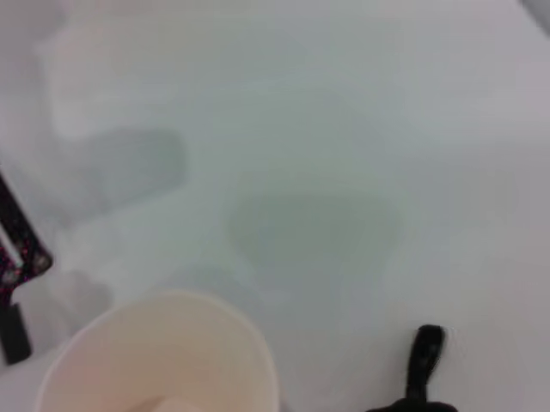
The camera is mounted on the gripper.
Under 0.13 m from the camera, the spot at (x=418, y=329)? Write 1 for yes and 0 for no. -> 0
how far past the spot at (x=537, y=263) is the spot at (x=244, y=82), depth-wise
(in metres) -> 0.050 m
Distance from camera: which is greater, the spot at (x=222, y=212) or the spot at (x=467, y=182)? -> the spot at (x=467, y=182)
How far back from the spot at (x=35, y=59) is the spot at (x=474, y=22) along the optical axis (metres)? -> 0.123 m
